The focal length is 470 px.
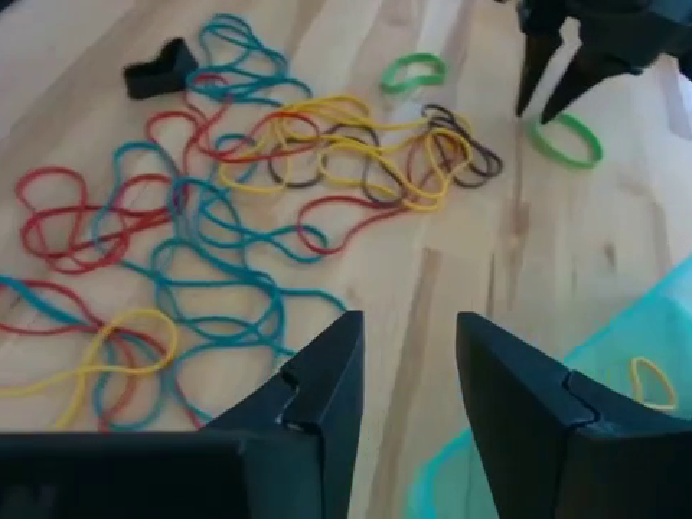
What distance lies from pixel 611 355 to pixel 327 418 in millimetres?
260

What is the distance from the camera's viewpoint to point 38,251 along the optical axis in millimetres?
243

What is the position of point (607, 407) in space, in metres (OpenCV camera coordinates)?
(0.036, 0.020, 0.062)

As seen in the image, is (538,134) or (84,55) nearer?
(84,55)

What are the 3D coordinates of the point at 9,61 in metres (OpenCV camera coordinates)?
(-0.212, -0.125, 0.308)

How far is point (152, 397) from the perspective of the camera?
216 mm

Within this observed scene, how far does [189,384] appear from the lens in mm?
221

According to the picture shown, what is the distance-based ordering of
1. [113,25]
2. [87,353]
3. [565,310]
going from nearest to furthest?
[87,353] < [565,310] < [113,25]

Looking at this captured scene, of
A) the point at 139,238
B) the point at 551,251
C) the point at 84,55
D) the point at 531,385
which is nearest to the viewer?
the point at 531,385

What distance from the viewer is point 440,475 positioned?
21.7 cm

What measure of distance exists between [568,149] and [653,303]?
13.6cm

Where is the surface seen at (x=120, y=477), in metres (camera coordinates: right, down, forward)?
(-0.016, 0.016, 0.035)

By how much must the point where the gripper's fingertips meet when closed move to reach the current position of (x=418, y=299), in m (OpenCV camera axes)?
(0.024, 0.005, 0.156)

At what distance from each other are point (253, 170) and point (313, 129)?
0.185ft

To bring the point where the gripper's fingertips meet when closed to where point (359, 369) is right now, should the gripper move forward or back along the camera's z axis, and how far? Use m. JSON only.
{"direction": "back", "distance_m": 0.025}

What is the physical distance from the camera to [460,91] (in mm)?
372

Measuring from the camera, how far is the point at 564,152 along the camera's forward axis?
35.5cm

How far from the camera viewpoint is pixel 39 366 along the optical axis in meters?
0.215

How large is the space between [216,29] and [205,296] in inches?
8.87

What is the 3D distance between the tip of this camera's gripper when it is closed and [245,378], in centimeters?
14.1

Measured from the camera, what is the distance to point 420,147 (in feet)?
1.076

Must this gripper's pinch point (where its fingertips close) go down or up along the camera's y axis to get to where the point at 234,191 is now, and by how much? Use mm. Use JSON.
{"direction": "up", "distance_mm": 58}

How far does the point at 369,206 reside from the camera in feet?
0.962

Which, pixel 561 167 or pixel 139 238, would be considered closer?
pixel 139 238

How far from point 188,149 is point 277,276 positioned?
0.103m

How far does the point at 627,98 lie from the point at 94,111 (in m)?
0.432

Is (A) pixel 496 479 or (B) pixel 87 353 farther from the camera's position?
(B) pixel 87 353
